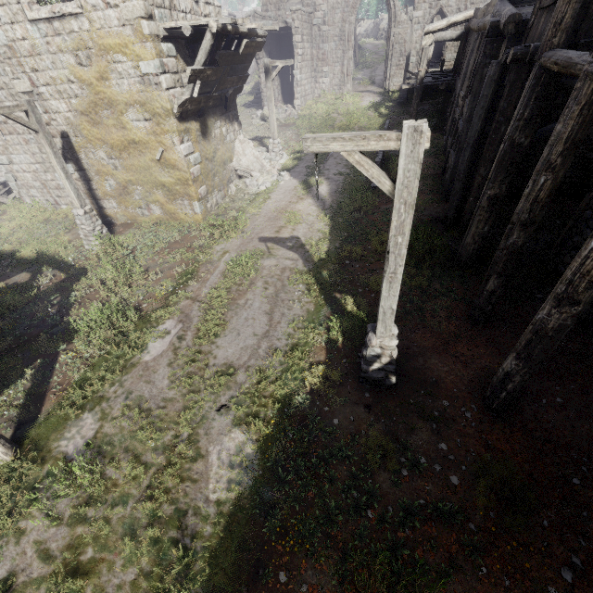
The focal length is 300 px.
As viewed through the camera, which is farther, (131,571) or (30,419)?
(30,419)

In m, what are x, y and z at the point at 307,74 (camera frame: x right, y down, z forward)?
(0.95, -19.82, 26.48)

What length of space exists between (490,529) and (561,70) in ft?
24.3

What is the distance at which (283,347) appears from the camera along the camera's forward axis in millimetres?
7168

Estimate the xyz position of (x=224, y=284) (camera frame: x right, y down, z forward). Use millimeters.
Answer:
(-2235, -360, 9227)

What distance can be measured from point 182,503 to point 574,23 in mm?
10749

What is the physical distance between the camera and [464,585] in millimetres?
3922

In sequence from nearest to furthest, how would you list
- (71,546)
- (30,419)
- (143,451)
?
(71,546), (143,451), (30,419)

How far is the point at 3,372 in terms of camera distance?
7457mm

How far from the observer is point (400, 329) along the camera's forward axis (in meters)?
7.43

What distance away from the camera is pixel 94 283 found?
10227mm

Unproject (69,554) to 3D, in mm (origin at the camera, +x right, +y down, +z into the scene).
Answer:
(-3408, 3882, 4461)

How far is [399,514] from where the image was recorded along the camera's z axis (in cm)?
452

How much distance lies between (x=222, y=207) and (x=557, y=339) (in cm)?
1278

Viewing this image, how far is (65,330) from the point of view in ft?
26.6

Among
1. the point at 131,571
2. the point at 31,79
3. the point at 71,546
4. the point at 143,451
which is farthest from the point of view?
the point at 31,79

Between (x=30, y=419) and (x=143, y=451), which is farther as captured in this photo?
(x=30, y=419)

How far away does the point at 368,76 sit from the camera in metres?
32.7

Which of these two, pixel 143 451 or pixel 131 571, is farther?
pixel 143 451

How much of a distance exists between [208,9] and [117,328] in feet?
42.7

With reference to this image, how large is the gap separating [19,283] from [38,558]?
10.1 m

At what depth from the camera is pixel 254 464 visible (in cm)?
526

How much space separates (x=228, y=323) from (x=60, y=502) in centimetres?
455
